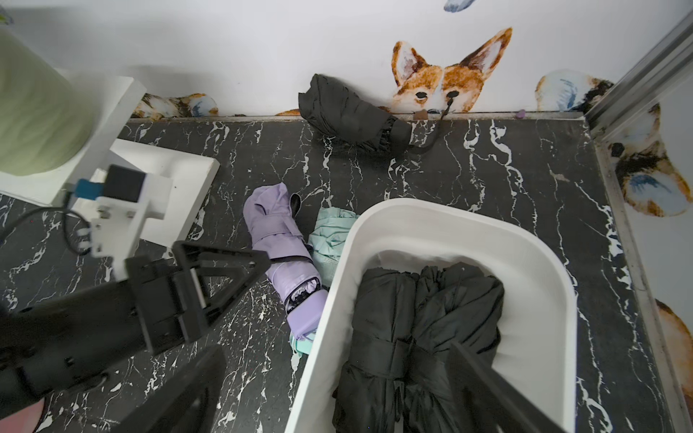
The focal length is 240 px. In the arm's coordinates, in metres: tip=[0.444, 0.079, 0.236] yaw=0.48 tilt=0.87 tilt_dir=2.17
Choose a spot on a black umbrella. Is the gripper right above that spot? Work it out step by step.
Black umbrella: at (371, 385)
Where the gripper would land: (359, 340)
Offset right in the picture ≈ 0.011 m
Offset up in the picture ≈ -0.036 m
Picture right, in the arm's axes = (cos(yaw), sin(yaw)) = (cos(0.48), sin(0.48)) = (0.887, 0.462)
Picture up, in the arm's axes = (-sin(yaw), cos(yaw)) = (-0.462, 0.887)
Move = offset right × picture right + offset up × picture up = 0.011 × (0.887, 0.462) + (-0.036) × (-0.462, 0.887) = (0.026, -0.027) m
Target = tip + move = (0.444, 0.079) + (0.026, -0.027) = (0.470, 0.052) m
Distance to move = √(0.026² + (-0.027)²) = 0.037 m
Lined up (within 0.02 m)? 0.037 ≥ 0.02, so no
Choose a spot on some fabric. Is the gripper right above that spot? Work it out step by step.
Fabric: at (275, 233)
Where the gripper would land: (359, 340)
Offset right in the picture ≈ -0.098 m
Offset up in the picture ≈ 0.107 m
Picture right, in the arm's axes = (cos(yaw), sin(yaw)) = (cos(0.48), sin(0.48)) = (0.887, 0.462)
Picture up, in the arm's axes = (-sin(yaw), cos(yaw)) = (-0.462, 0.887)
Move = offset right × picture right + offset up × picture up = -0.098 × (0.887, 0.462) + 0.107 × (-0.462, 0.887) = (-0.136, 0.050) m
Target = tip + move = (0.444, 0.079) + (-0.136, 0.050) = (0.308, 0.129) m
Distance to move = √((-0.136)² + 0.050²) = 0.145 m
Lined up (within 0.02 m)? 0.145 ≥ 0.02, so no
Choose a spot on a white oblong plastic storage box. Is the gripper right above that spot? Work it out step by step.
White oblong plastic storage box: at (408, 233)
Where the gripper would land: (359, 340)
Offset right in the picture ≈ 0.052 m
Offset up in the picture ≈ 0.092 m
Picture right, in the arm's axes = (cos(yaw), sin(yaw)) = (cos(0.48), sin(0.48)) = (0.887, 0.462)
Picture up, in the arm's axes = (-sin(yaw), cos(yaw)) = (-0.462, 0.887)
Move = offset right × picture right + offset up × picture up = 0.052 × (0.887, 0.462) + 0.092 × (-0.462, 0.887) = (0.004, 0.106) m
Target = tip + move = (0.444, 0.079) + (0.004, 0.106) = (0.448, 0.185) m
Distance to move = √(0.004² + 0.106²) = 0.106 m
Lined up (within 0.02 m)? 0.106 ≥ 0.02, so no
